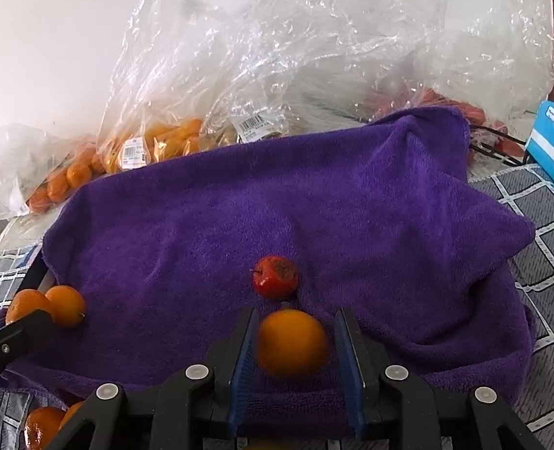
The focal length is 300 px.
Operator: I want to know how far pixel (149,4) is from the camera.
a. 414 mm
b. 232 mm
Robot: b. 232 mm
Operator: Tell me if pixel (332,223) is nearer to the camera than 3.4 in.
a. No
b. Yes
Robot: a. No
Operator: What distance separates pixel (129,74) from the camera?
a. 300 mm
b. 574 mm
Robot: a. 300 mm
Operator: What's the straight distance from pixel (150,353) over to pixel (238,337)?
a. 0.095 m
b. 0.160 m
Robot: a. 0.095 m
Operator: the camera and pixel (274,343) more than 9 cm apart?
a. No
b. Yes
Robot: b. Yes
